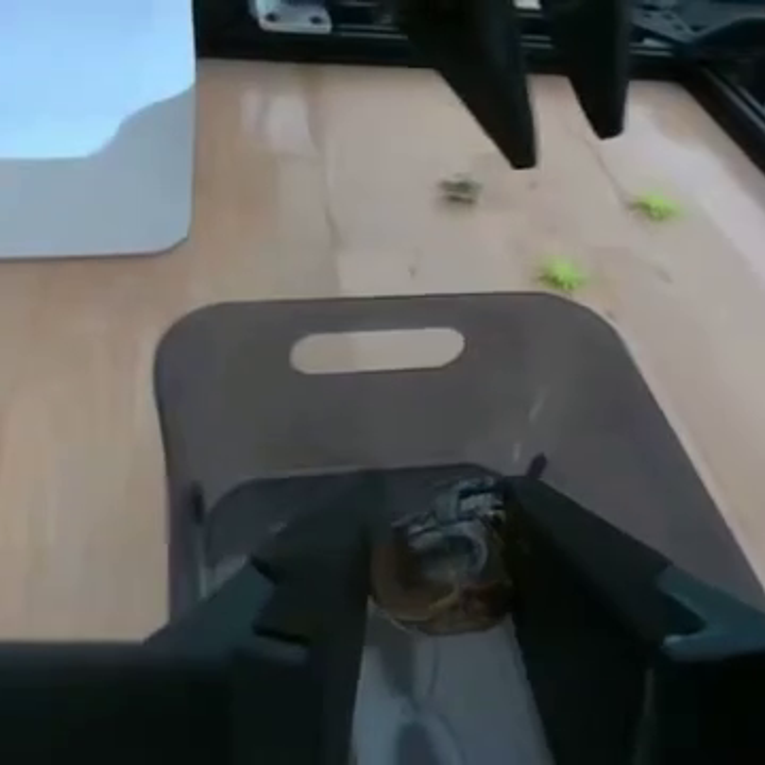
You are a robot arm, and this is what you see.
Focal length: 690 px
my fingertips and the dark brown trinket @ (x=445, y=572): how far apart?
The fingertips are 15 millimetres from the dark brown trinket @ (x=445, y=572).
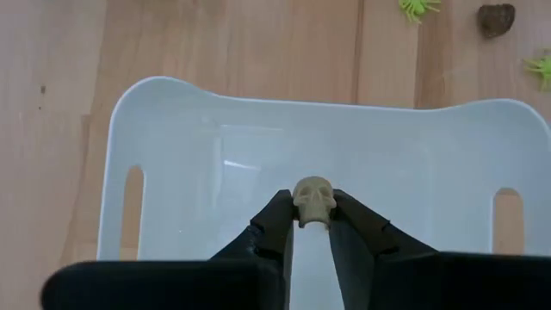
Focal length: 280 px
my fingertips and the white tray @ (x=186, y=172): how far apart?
The fingertips are 118 millimetres from the white tray @ (x=186, y=172).
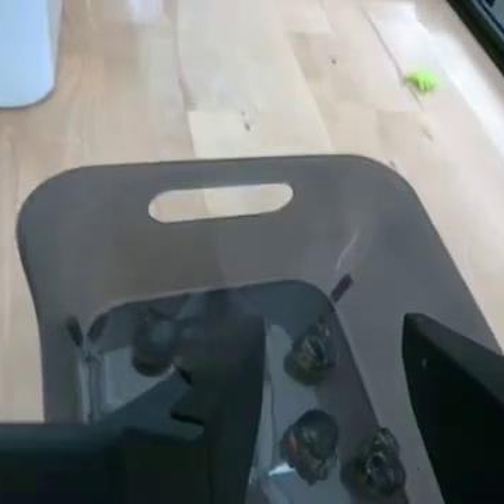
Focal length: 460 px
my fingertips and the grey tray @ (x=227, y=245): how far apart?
The fingertips are 98 millimetres from the grey tray @ (x=227, y=245).
